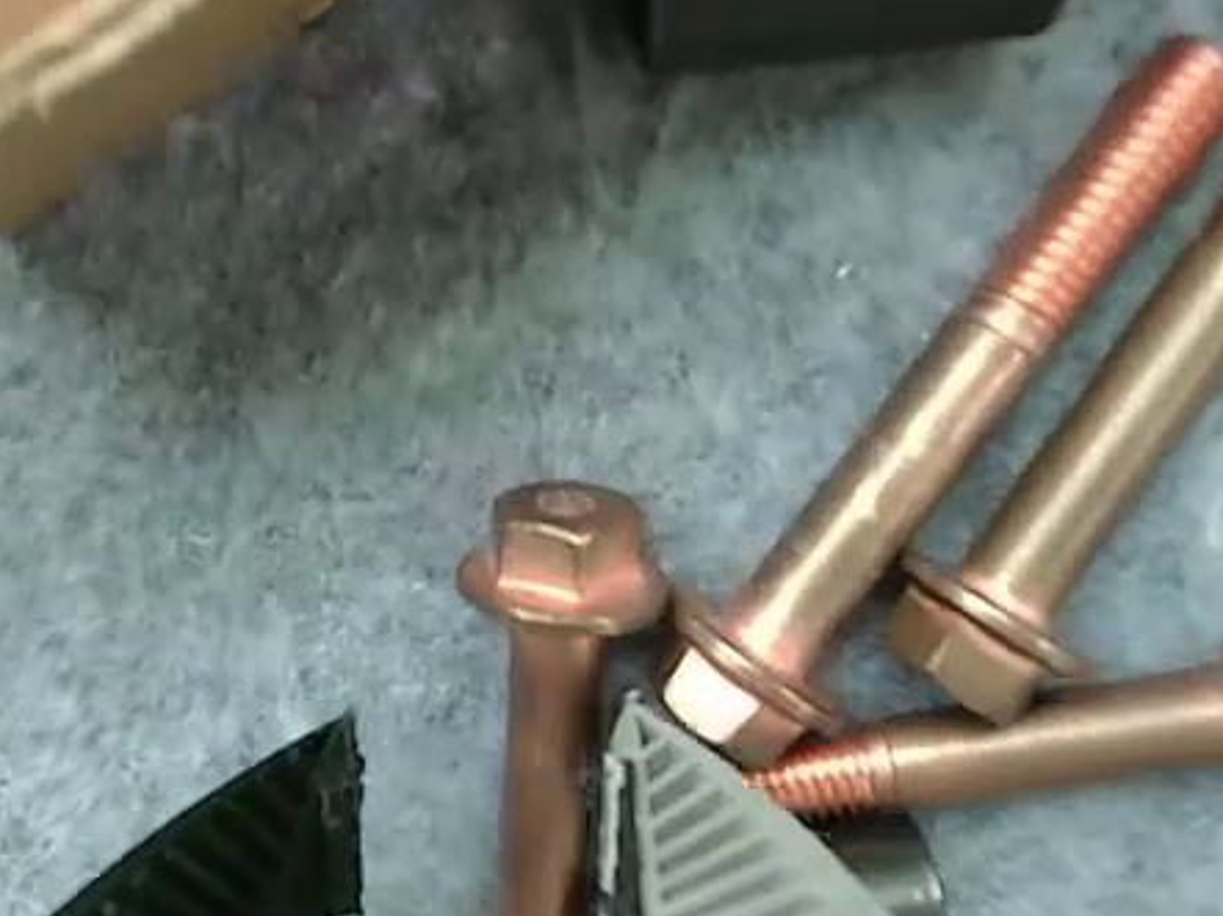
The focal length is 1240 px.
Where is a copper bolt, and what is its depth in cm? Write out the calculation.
Position in the image: (737, 684)
Opposite edges: (707, 740), (1157, 49)
Size in the image = √((1157 - 707)² + (740 - 49)²) = 825 px
Real size ≈ 7.3 cm
Depth = focal length × real size / size in the image = 1240 × 7.3 / 825 = 11.0 cm
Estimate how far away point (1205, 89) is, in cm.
10.7
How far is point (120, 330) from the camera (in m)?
0.127
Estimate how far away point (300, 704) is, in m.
0.137
